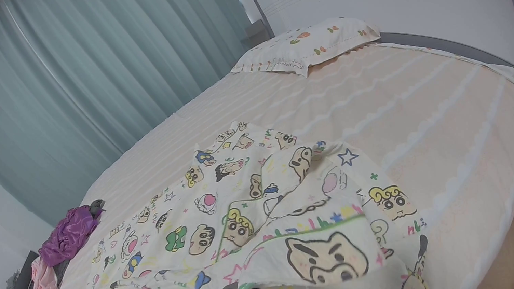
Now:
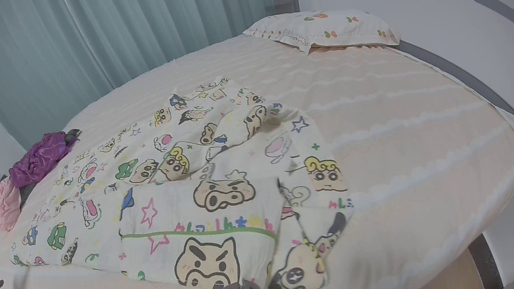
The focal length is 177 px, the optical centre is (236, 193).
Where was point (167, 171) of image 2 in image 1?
[233, 237]
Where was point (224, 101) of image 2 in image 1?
[255, 148]
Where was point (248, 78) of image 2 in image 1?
[264, 116]
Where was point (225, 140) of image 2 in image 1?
[276, 189]
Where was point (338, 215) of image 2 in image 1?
[422, 237]
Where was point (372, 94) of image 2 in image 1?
[390, 101]
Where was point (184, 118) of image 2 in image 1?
[220, 174]
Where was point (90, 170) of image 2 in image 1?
[132, 244]
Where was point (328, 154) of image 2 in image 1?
[387, 180]
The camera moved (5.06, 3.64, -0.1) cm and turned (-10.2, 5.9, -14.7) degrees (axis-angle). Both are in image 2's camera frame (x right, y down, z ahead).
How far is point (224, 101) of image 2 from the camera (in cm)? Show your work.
Match in image 1: (255, 148)
Lens distortion: too large to triangulate
Depth ~ 28.2 cm
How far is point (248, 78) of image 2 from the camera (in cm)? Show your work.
Match in image 1: (264, 116)
Lens distortion: too large to triangulate
Depth ~ 36.3 cm
